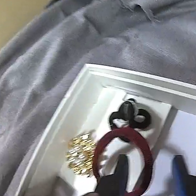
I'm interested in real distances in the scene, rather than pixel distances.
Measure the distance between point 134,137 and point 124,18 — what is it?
7.85 inches

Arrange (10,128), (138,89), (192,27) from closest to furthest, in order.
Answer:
(138,89)
(192,27)
(10,128)

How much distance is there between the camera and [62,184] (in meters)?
0.170

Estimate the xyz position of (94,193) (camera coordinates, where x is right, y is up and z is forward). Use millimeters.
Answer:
(-3, -43, 83)

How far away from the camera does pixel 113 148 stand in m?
0.159

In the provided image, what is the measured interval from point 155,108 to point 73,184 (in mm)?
98

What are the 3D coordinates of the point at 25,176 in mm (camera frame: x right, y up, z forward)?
(-66, -65, 153)

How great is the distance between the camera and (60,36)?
0.267 meters

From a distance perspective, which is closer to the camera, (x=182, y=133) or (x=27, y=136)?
(x=182, y=133)

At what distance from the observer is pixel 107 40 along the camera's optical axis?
27.2cm

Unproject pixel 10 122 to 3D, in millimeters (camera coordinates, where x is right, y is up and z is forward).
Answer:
(-125, -31, 258)

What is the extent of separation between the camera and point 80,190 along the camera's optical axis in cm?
15.8

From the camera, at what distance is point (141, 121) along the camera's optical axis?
15.0cm

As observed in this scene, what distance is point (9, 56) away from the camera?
0.994 ft

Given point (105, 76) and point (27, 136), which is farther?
point (27, 136)

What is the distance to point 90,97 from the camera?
0.183 m

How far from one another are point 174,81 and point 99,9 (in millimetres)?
191

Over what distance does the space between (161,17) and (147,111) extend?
17.1 cm

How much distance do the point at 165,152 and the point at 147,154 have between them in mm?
24

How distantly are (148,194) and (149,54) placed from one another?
0.154 metres

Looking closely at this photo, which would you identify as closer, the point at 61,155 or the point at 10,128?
the point at 61,155

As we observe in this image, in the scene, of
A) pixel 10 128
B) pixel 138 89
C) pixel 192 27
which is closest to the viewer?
pixel 138 89

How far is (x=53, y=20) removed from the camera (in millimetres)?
302
